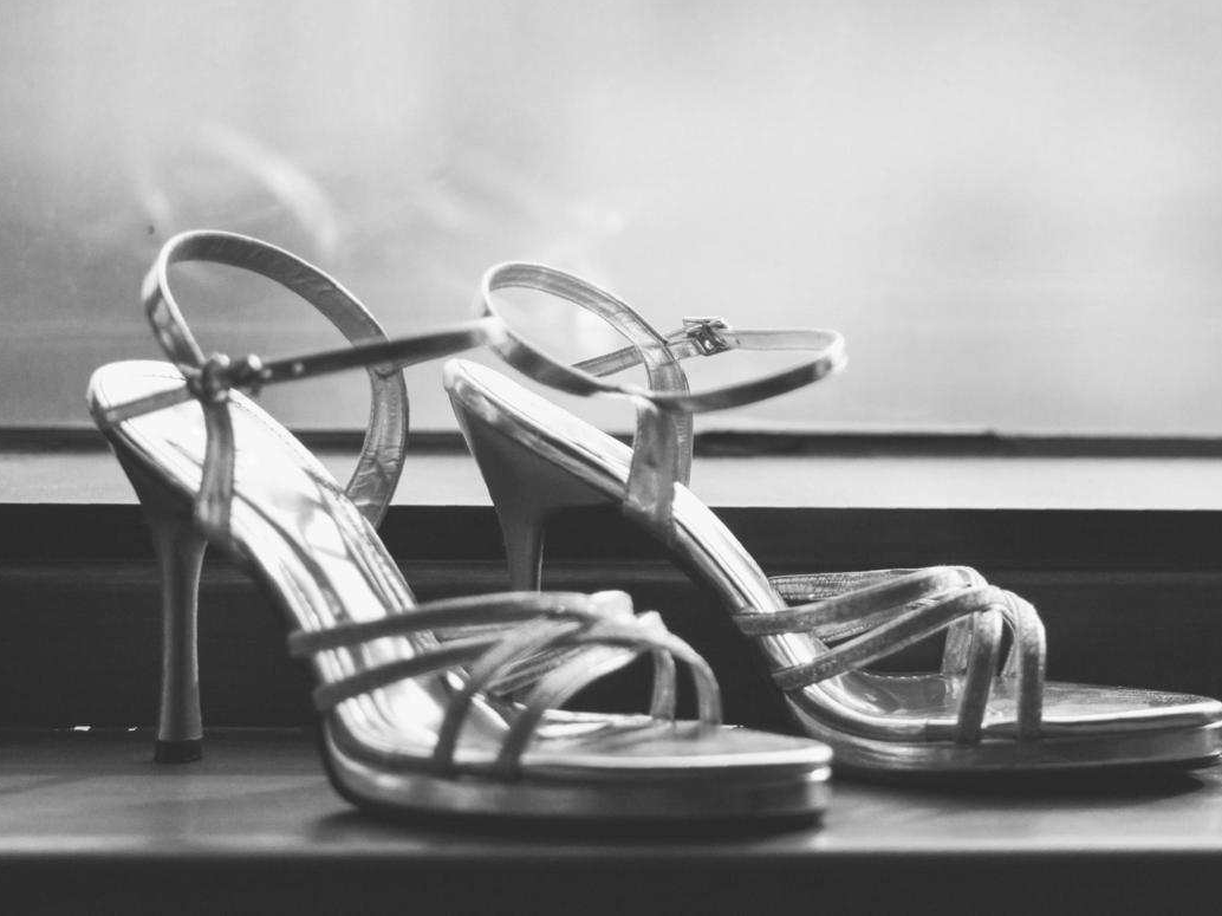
Estimate, in the real 3D scene, the distance from point (218, 666) to the crossed strap at (514, 661).
19.7 cm
is the crossed strap at (514, 661) closer than 100 cm to the camera
Yes or no?
yes
Depth estimate for point (218, 666), please.
66.6 cm
Distance from camera to the strappy high heel sandal at (799, 611): does it exceed 100 cm? Yes or no?
no
How far off is the strappy high heel sandal at (799, 611) from point (576, 478)?
7.8 cm
I'd like to know the distance between point (920, 753) and point (1154, 603).
14.8 cm
What's the depth of point (1154, 603) in this frame?
68.4 cm
Estimate the camera's range to point (576, 478).
61.1 cm
